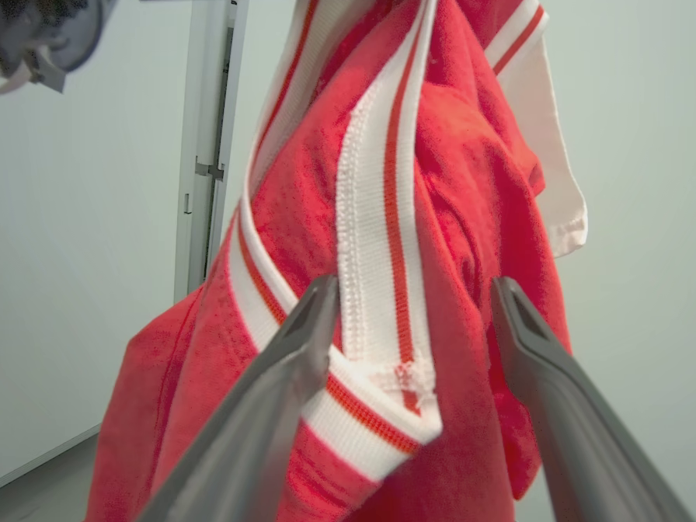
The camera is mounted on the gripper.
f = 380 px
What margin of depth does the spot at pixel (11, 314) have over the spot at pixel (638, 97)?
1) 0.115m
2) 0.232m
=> 1)
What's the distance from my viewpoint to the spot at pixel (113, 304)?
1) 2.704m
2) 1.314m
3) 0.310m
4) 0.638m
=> 4)
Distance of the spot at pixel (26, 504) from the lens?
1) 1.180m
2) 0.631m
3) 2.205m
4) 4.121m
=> 2)
